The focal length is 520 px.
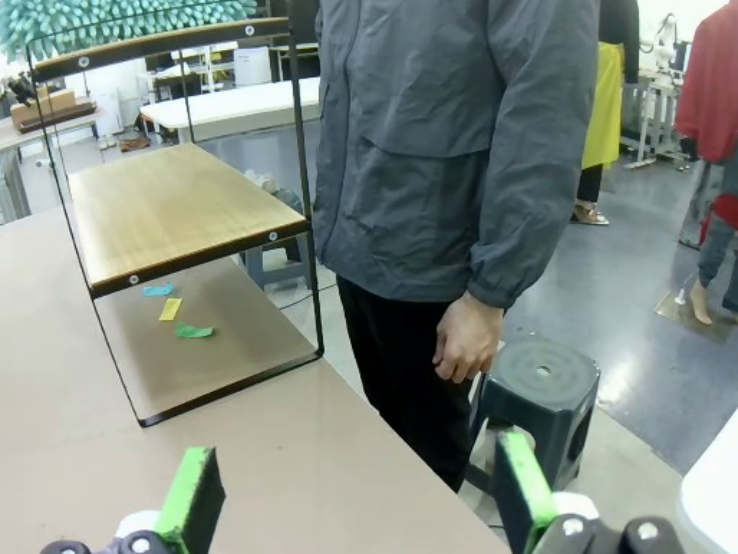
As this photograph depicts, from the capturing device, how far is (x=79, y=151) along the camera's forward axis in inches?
186.49

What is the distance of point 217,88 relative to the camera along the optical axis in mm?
5236

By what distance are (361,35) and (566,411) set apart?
866mm

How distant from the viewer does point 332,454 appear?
0.435m

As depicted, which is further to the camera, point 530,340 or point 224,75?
point 224,75

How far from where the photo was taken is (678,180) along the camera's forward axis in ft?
11.524

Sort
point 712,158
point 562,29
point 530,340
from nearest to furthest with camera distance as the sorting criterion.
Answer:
point 562,29 → point 530,340 → point 712,158

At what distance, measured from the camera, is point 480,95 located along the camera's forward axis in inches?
21.17

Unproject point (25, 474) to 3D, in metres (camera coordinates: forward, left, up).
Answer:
(0.393, 0.329, -0.187)

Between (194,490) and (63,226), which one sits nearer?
(194,490)

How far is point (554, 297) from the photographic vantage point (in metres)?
2.096

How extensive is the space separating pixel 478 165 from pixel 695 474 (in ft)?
1.319

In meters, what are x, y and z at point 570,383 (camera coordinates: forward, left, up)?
(1.121, -0.470, -0.242)

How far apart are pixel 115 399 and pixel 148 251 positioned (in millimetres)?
182

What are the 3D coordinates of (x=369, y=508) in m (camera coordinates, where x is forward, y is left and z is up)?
(0.384, -0.002, -0.184)

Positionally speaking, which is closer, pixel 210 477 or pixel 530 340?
pixel 210 477

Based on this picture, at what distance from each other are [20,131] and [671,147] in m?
4.754

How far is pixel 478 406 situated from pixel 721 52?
5.266 feet

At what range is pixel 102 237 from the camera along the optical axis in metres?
0.459

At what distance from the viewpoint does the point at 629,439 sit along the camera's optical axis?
139.1cm

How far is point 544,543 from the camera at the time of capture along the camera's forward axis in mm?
87

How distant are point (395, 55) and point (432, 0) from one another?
3.16 inches

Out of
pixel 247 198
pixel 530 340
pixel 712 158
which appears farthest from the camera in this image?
pixel 712 158
